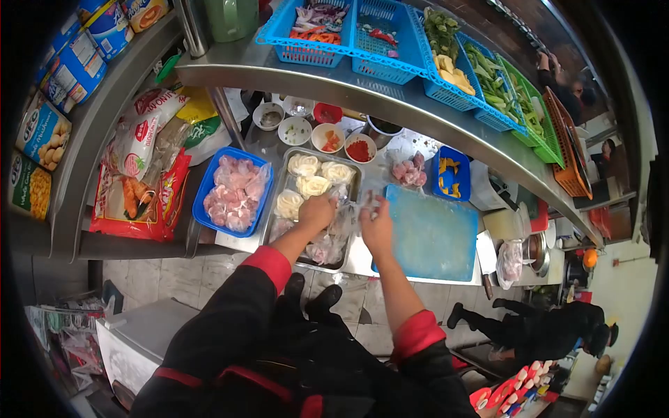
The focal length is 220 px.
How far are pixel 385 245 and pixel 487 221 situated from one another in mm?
670

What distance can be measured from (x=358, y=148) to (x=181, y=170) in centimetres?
56.1

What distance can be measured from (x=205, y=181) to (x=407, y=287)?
527 millimetres

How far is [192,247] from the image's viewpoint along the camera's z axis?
49.0cm

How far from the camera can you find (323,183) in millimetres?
654

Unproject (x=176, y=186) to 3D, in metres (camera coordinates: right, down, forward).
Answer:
(-0.409, -0.059, 0.431)

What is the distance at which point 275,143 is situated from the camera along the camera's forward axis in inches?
26.94

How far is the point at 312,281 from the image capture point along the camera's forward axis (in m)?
1.435

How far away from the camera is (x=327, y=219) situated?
1.759 ft

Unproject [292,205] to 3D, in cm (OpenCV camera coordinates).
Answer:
(-12.7, -1.3, 61.0)

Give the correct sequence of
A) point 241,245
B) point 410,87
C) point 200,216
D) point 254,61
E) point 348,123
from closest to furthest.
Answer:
point 254,61, point 410,87, point 200,216, point 241,245, point 348,123

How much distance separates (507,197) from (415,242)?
0.397 metres

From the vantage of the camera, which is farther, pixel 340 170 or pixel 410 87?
pixel 340 170

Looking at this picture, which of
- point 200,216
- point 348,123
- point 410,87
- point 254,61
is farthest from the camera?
point 348,123

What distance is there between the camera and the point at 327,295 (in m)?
1.315

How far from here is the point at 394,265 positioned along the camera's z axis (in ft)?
1.437

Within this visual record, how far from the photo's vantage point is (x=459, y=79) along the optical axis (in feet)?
0.758

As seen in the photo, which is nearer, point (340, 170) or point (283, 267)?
point (283, 267)

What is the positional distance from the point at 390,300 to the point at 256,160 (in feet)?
1.519

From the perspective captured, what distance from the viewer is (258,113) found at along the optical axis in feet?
2.117

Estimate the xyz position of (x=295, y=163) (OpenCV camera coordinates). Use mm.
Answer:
(-128, -142, 644)

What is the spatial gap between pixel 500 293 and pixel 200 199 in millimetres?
2593

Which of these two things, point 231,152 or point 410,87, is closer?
point 410,87
